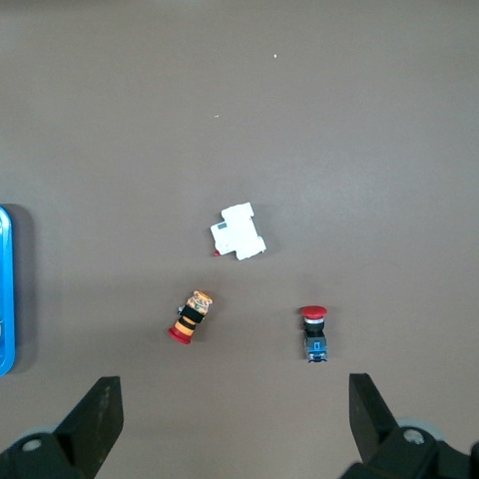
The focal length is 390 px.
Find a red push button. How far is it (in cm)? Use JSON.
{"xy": [313, 332], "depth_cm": 57.0}
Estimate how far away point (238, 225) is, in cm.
56.0
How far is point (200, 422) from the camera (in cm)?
60.6
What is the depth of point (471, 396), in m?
0.60
